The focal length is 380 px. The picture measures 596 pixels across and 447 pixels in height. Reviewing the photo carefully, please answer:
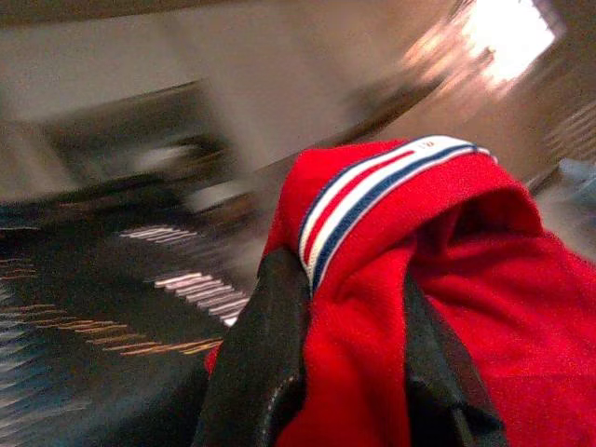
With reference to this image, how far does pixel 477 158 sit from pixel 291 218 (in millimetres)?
42

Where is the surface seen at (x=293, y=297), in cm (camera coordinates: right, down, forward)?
(-0.1, 1.4, 6.9)

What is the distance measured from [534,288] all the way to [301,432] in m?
0.067

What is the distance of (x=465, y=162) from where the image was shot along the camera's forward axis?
0.077m

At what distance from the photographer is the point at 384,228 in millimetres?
67

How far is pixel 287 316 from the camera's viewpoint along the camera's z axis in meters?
0.065

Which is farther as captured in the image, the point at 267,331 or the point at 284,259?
the point at 284,259

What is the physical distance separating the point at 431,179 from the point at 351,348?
35 millimetres

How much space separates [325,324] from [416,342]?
15 millimetres

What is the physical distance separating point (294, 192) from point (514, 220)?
56 millimetres

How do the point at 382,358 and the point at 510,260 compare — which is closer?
the point at 382,358

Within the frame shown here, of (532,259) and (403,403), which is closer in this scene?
(403,403)

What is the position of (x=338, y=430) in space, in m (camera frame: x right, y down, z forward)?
(0.006, 0.033, 0.060)

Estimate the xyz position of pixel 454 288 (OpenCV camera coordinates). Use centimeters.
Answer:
(3.7, 1.6, 9.0)

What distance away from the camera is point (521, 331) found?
87mm

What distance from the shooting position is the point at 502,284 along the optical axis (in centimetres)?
9.2

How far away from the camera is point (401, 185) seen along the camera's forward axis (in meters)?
0.071

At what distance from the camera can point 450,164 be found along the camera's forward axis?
7.6cm

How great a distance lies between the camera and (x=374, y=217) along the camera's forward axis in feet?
0.226

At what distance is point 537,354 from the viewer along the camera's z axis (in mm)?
85
